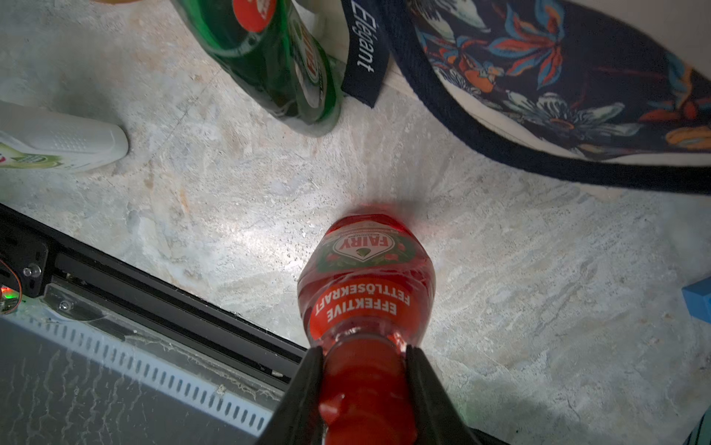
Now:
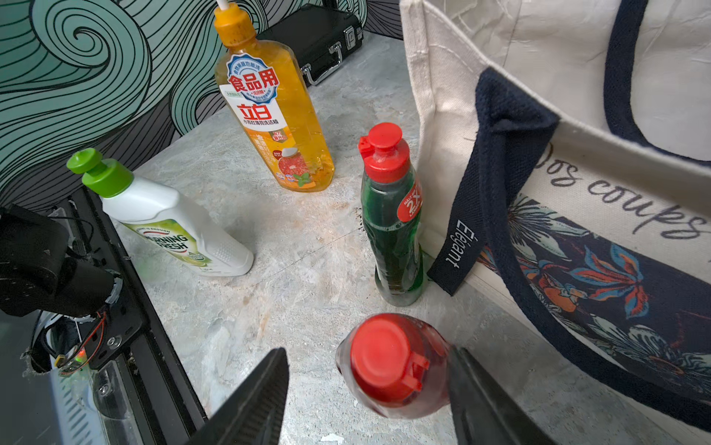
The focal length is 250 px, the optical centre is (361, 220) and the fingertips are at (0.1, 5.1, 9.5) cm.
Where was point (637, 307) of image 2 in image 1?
[550, 74]
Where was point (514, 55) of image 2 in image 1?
out of view
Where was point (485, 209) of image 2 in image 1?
out of view
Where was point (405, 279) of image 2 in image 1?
[304, 109]
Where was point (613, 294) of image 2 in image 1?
[529, 65]
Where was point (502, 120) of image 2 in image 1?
out of view
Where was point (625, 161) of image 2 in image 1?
out of view
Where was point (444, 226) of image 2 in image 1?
[341, 13]
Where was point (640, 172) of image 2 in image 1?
out of view
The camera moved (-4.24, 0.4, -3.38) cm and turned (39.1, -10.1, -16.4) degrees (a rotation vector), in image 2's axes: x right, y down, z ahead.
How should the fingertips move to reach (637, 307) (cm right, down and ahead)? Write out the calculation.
Same point in image 1: (550, 74)
Lens distortion: small, but non-square pixels can throw off triangulation
Estimated depth ≈ 16.0 cm
Right of the camera ≈ 17.7 cm
Down from the camera ≈ 5.2 cm
Offset = (right, down, depth) - fingertips = (17.7, 5.2, 16.0) - (0.1, 5.1, 9.5) = (17.6, 0.1, 6.5) cm
Between the fingers? no
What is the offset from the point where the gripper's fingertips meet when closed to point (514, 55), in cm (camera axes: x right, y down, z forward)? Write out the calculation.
Same point in image 1: out of view, so can't triangulate
Estimated depth ≈ 22.5 cm
Right of the camera ≈ 13.7 cm
Down from the camera ≈ -13.9 cm
Offset = (right, down, depth) - fingertips = (13.7, -13.9, 22.5) - (0.1, 5.1, 9.5) = (13.6, -19.0, 13.0) cm
Between the fingers? no
